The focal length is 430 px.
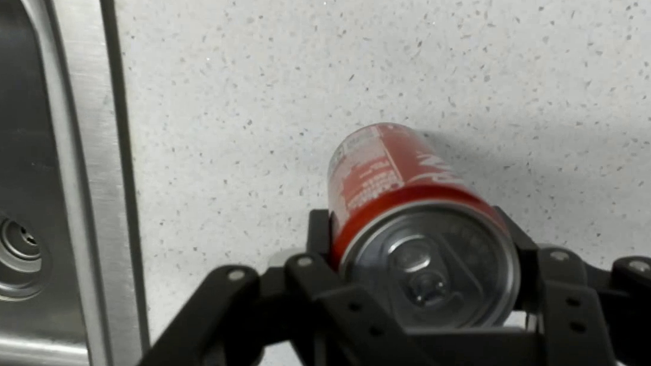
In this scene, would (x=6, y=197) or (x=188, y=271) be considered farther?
(x=6, y=197)

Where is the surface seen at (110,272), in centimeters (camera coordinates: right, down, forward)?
(-14.6, 6.1, 29.5)

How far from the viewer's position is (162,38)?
24.2cm

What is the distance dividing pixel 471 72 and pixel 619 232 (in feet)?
0.447

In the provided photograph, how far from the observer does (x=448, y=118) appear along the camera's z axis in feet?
0.806

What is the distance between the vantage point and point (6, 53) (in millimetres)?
380

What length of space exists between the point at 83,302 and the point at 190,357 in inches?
10.87

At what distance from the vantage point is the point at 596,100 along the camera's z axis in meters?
0.237

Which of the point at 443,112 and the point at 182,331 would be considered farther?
the point at 443,112

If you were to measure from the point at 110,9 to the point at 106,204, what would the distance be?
0.118 meters

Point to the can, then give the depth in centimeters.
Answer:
[401, 160], 15.6 centimeters

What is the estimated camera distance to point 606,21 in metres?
0.223

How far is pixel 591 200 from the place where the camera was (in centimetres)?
25.7

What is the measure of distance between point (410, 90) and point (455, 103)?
2.6 cm

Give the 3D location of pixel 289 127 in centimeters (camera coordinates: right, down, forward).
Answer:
(-2.1, -3.3, 25.4)

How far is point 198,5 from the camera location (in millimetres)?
234

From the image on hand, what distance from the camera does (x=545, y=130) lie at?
0.244m
